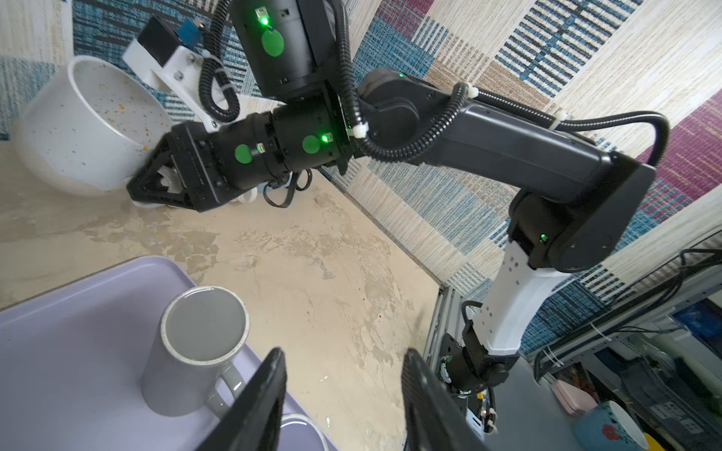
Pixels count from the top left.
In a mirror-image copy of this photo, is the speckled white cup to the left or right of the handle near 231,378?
right
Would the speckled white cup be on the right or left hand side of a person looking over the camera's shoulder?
left
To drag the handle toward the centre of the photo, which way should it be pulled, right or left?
right
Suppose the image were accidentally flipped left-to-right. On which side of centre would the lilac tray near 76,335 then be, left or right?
right
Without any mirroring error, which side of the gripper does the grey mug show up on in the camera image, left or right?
left
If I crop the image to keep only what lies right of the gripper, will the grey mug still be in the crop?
no
